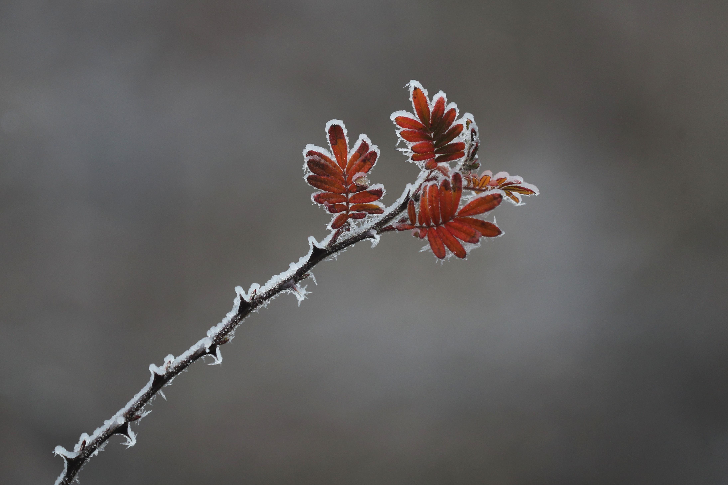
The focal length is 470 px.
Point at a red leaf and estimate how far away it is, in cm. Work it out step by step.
Location: (431, 131)
Edge pixels: (414, 81), (448, 167)
Size in pixels = √((448 - 414)² + (167 - 81)²) = 92 px
Real size ≈ 2.3 cm
Distance = focal length × real size / size in pixels = 470 × 2.3 / 92 = 11.8 cm
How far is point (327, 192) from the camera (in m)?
0.123
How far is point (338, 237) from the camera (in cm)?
11.9
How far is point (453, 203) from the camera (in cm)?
11.3
